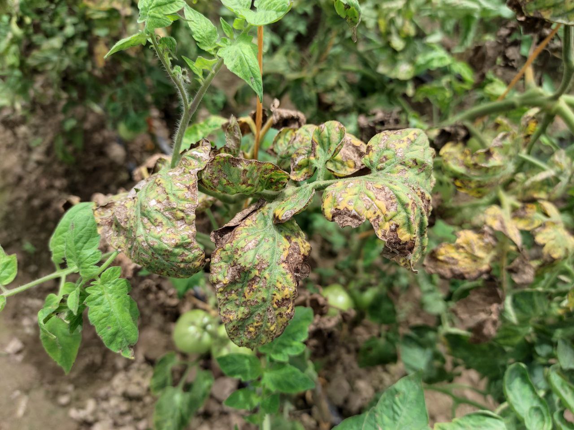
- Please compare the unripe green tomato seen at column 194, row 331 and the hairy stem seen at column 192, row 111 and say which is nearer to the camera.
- The hairy stem is closest.
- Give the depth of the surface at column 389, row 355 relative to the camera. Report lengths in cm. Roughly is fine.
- Around 47 cm.
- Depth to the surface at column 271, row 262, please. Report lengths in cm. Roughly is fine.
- I'd estimate 25 cm.
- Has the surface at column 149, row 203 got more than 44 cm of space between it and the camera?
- no
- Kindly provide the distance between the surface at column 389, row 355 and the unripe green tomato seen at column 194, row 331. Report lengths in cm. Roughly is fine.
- The distance is about 18 cm.
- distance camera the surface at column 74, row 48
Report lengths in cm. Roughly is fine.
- Somewhere near 51 cm.
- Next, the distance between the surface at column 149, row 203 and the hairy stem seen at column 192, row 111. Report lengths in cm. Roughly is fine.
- About 6 cm.
